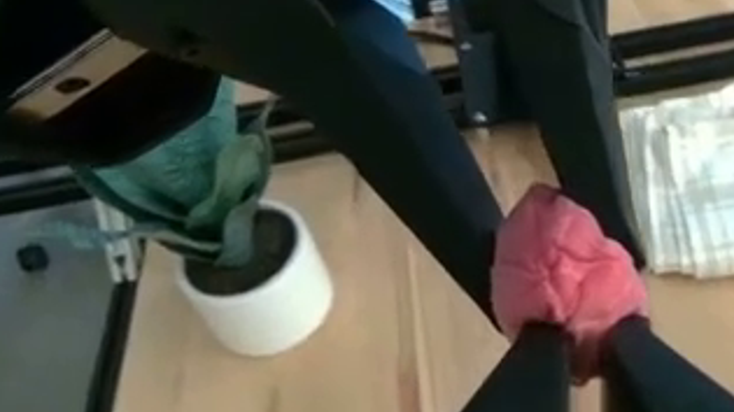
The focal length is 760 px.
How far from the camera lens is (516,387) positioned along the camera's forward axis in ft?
0.26

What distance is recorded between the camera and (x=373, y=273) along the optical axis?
638mm

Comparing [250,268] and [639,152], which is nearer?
[250,268]

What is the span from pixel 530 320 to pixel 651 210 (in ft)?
1.71

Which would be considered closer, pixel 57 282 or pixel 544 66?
pixel 544 66

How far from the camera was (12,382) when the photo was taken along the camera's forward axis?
1.89 meters

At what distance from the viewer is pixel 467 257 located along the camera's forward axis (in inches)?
5.17

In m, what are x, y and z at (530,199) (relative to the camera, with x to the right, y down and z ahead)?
(0.025, -0.001, 0.115)

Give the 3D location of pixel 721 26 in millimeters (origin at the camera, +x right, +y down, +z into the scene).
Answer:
(356, -183, 716)

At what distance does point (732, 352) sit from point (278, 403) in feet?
1.09

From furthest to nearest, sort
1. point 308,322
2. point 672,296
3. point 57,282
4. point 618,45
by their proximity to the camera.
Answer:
point 57,282
point 618,45
point 308,322
point 672,296

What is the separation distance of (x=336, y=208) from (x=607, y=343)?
608 millimetres

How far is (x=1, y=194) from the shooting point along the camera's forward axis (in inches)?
30.68

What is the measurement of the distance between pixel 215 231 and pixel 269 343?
0.11m

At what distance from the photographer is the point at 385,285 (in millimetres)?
625

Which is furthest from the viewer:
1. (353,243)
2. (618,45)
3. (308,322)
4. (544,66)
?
(618,45)

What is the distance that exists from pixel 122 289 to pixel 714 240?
0.50 metres

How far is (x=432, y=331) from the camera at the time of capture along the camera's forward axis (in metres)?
0.58

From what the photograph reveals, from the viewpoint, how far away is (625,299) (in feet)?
0.34

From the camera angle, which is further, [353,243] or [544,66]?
[353,243]

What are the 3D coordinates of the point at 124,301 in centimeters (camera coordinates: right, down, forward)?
(-20.0, 8.2, 68.8)

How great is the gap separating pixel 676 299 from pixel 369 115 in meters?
0.48

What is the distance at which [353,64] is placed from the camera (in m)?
0.13
